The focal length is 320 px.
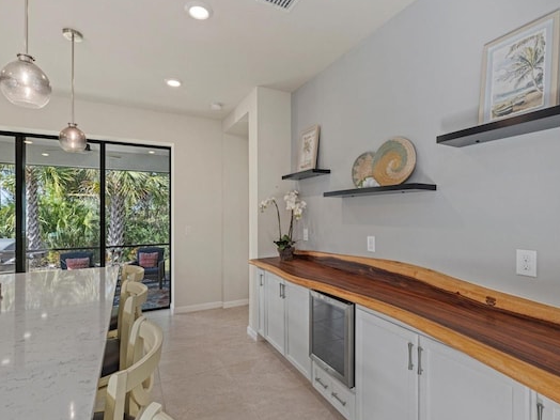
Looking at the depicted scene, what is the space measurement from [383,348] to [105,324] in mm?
1399

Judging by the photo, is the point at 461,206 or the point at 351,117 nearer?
the point at 461,206

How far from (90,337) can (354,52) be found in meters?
2.79

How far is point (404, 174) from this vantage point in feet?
7.27

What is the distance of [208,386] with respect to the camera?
256 centimetres

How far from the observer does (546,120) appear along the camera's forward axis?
136 cm

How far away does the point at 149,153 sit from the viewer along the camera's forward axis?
4.65 meters

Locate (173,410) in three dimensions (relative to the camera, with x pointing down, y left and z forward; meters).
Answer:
(1.43, 0.76, 2.25)

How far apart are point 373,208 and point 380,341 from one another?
3.63 ft

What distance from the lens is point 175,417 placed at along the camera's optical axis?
2171mm

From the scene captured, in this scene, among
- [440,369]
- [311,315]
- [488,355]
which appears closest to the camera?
[488,355]

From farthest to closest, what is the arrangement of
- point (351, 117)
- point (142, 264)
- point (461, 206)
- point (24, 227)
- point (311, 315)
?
1. point (142, 264)
2. point (24, 227)
3. point (351, 117)
4. point (311, 315)
5. point (461, 206)

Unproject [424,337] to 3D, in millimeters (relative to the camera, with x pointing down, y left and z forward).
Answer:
(591, -672, 1470)

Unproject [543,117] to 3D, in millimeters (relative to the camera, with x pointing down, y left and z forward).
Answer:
(-386, -1095, 1325)

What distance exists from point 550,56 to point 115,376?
215cm

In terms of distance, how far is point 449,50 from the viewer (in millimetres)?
1961

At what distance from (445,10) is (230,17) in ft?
4.75

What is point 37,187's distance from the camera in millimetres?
4021

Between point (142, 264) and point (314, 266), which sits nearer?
point (314, 266)

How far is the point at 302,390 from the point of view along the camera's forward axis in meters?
2.48

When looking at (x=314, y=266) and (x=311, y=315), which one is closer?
(x=311, y=315)

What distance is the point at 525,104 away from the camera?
1525mm

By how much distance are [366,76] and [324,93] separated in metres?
0.61
